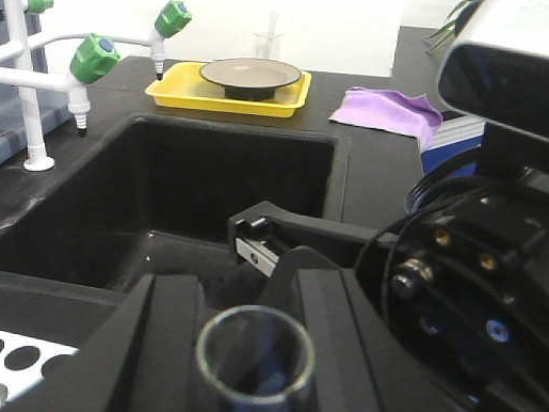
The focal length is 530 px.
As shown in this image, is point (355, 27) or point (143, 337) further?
point (355, 27)

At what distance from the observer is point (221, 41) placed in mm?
1294

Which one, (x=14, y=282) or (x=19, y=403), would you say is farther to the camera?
(x=14, y=282)

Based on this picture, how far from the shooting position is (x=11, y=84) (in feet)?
1.978

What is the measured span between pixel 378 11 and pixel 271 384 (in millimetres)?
1243

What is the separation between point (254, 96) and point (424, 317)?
93.6cm

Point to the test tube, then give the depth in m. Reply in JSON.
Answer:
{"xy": [257, 373], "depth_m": 0.099}

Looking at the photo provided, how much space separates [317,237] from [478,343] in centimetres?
7.9

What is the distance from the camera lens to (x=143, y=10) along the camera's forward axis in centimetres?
127.0

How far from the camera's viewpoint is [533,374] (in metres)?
0.164

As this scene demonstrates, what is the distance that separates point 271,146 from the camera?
37.82 inches

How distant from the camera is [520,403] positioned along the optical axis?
157mm

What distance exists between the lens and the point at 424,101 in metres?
1.078

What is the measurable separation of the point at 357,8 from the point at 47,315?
991mm

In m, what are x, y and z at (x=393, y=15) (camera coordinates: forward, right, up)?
(1.220, 0.277, 0.444)

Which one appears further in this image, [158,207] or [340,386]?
[158,207]

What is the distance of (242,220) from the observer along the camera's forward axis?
24.2cm

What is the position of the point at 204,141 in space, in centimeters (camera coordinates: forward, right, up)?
(98.1, -13.4, 12.2)
